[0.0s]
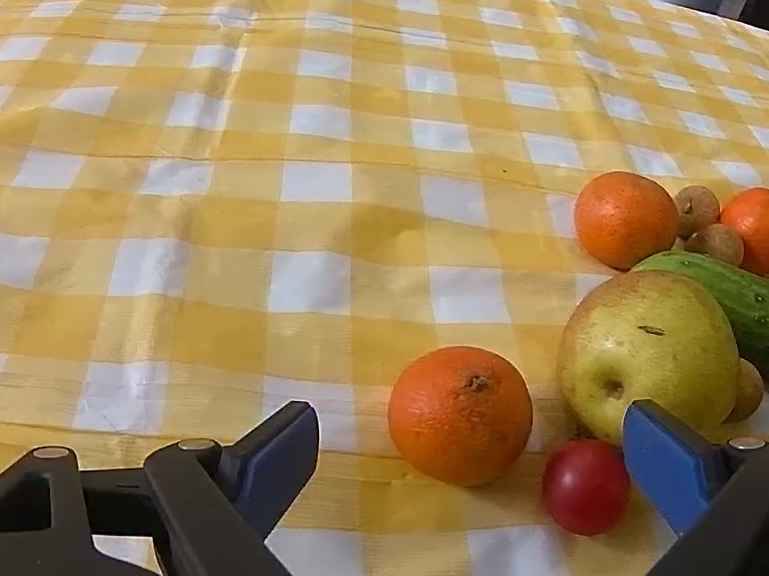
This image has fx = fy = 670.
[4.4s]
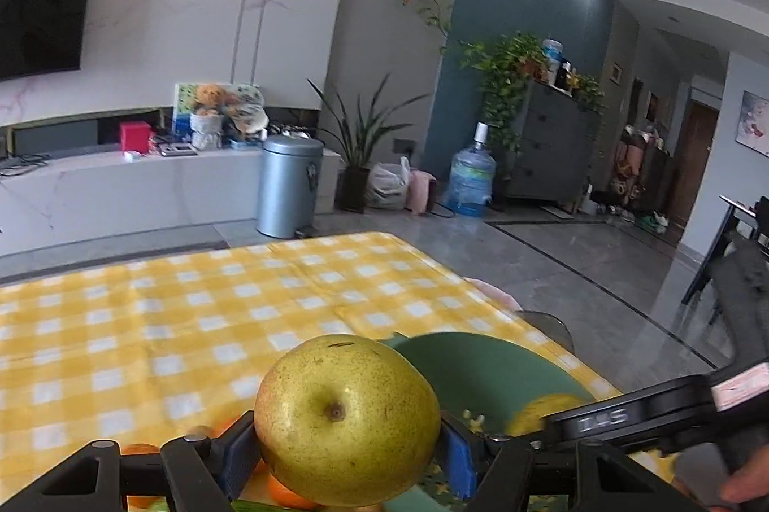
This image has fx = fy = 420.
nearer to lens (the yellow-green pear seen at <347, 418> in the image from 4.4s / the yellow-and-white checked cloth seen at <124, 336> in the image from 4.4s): yellow-green pear
